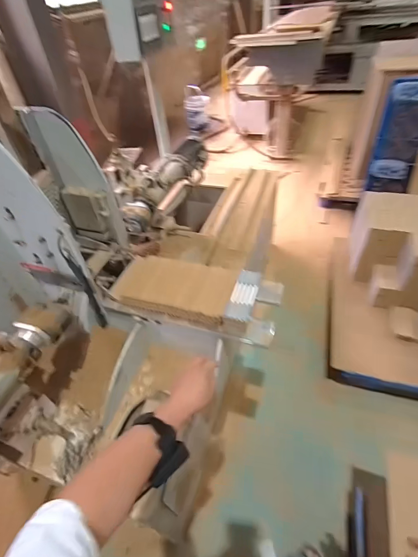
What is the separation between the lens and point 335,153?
2.581 metres

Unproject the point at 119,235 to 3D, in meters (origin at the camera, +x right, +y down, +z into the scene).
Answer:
(-0.276, -0.133, 0.945)

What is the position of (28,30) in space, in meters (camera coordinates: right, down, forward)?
(-1.182, -1.632, 1.980)

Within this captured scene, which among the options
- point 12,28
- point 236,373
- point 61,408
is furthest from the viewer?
point 12,28

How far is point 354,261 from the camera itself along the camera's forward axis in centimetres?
161.1

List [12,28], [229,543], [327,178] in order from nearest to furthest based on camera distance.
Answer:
[229,543], [12,28], [327,178]

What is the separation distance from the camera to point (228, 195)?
1.657 m

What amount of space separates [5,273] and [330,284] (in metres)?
1.513

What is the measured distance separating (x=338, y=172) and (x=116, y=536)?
267.1 centimetres

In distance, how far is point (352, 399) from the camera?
125.4cm

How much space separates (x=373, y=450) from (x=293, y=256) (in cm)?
121.2

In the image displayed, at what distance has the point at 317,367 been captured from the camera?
4.555 feet

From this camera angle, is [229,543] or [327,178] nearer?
[229,543]

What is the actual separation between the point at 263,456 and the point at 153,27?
1.921m

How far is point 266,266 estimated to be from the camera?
2.029m

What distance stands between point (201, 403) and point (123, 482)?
0.563 ft

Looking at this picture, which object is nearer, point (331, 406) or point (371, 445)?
point (371, 445)

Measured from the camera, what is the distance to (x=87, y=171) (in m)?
0.833

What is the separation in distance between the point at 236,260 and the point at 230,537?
100.6cm

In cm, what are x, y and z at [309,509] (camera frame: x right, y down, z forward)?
(37.1, 85.1, 115.7)

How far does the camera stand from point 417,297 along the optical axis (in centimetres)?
141.2

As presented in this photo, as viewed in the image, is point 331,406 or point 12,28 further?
point 12,28

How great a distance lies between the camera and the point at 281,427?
132.7 cm
